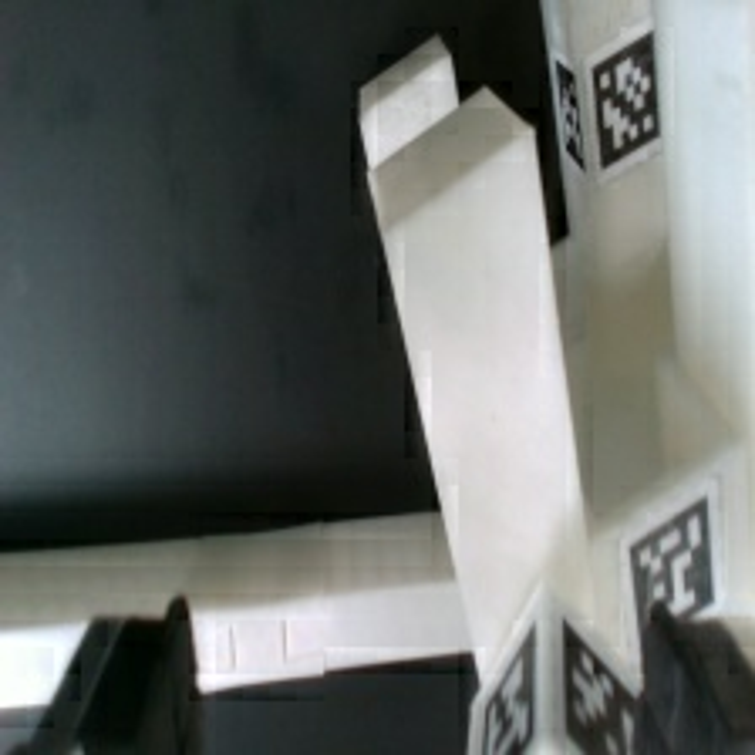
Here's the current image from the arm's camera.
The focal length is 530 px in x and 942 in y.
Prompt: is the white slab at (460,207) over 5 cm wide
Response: No

